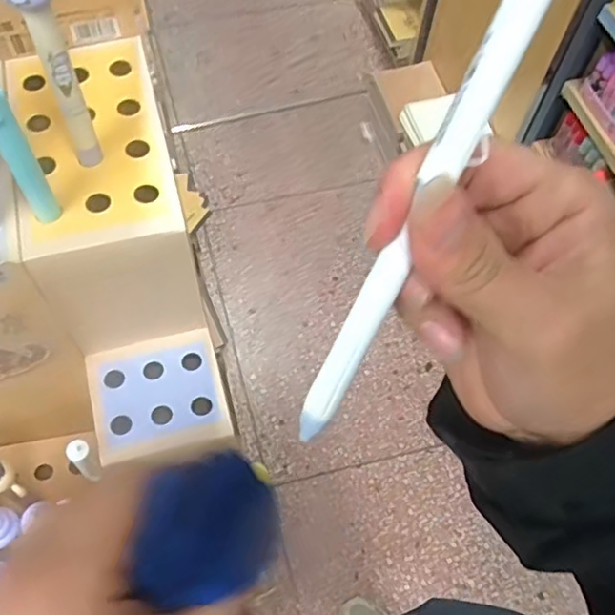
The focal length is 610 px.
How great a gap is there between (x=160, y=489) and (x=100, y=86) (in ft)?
0.684

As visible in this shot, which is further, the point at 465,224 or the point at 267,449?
the point at 267,449

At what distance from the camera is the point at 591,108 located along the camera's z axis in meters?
1.273

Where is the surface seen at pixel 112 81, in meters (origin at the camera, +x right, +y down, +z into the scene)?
(-0.098, -0.112, 0.312)

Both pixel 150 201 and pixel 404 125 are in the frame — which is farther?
pixel 404 125

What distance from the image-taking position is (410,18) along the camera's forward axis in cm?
193.9

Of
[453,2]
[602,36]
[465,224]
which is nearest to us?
[465,224]

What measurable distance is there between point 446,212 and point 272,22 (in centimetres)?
210.2

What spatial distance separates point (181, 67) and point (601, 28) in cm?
137.2

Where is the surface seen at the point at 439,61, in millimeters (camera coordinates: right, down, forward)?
(374, -700, 1840)

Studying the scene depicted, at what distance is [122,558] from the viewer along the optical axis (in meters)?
0.189

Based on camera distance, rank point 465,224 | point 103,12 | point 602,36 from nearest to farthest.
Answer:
point 465,224 < point 103,12 < point 602,36

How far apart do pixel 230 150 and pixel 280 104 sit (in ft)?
0.659

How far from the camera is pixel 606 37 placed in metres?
1.210

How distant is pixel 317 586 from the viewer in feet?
4.495

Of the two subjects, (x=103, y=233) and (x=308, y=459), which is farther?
(x=308, y=459)

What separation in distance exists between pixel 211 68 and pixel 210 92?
0.117m

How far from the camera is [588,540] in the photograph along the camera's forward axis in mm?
236

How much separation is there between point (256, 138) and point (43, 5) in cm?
168.8

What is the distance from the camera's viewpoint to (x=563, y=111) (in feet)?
4.515

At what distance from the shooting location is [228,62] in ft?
6.752

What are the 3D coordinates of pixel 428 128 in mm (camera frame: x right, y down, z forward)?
(301, -445, 1593)

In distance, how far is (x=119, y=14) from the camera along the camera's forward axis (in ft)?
1.027
